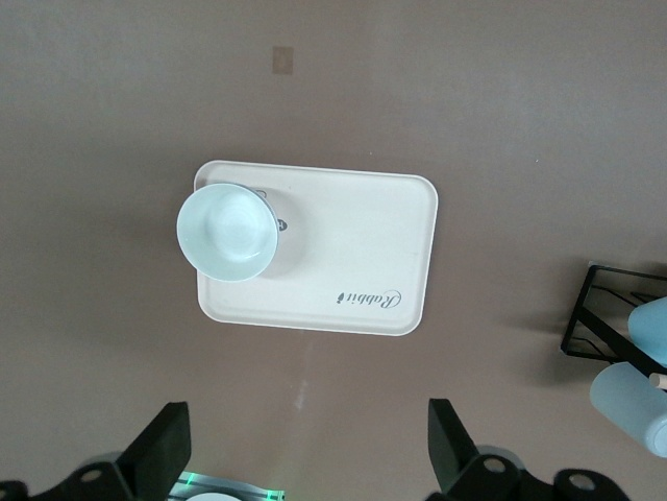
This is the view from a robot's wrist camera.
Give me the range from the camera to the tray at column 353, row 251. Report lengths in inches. 21.0 in
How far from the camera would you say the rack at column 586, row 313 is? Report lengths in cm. 52.6 cm
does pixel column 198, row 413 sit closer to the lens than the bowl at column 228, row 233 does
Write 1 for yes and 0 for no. 0
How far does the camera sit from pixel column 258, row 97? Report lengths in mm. 482 mm
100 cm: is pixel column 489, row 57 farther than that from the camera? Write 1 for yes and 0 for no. 0
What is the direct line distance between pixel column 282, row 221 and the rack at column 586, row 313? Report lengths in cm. 41.5 cm
